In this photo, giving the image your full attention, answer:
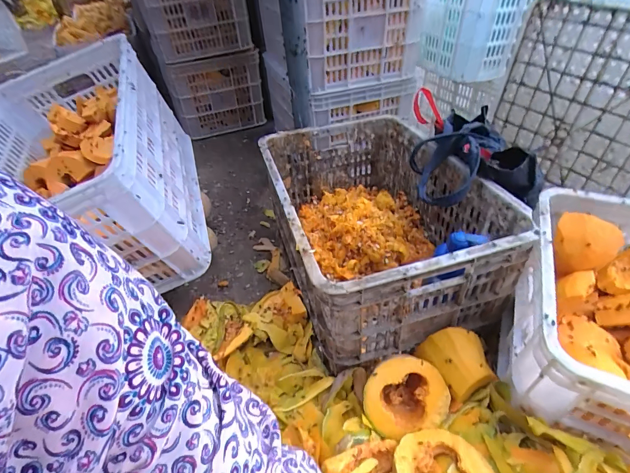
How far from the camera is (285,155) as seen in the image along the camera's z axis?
919 millimetres

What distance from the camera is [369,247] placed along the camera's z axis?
2.358 ft

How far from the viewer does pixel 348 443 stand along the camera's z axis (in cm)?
49.0

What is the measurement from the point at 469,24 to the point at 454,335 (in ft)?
3.28

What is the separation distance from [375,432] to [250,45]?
161.0 cm

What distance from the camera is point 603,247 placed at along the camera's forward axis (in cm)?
56.2

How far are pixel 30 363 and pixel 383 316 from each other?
0.47 meters

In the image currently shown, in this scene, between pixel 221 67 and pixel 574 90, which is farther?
pixel 221 67

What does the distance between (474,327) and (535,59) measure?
0.66 m

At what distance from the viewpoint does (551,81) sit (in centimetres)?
79.5

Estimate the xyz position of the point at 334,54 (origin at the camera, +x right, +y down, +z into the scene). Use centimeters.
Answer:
(5.7, -53.9, 104.2)

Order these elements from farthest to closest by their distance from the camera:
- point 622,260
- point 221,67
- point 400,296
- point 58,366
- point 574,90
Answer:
1. point 221,67
2. point 574,90
3. point 622,260
4. point 400,296
5. point 58,366

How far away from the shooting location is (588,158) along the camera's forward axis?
774 mm

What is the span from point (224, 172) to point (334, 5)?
0.66 metres

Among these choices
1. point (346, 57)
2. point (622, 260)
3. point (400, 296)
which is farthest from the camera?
point (346, 57)

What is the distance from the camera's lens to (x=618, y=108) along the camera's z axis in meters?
0.70

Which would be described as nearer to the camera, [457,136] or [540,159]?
[457,136]

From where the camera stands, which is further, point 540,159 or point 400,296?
point 540,159

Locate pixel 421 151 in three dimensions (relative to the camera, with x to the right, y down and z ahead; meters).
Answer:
(0.244, -0.195, 0.810)

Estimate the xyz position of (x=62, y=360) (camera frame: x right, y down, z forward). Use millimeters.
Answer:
(-91, 45, 122)

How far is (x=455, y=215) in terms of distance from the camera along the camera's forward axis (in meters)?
0.73

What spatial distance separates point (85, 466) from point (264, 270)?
778 millimetres

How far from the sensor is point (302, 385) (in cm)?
63.3
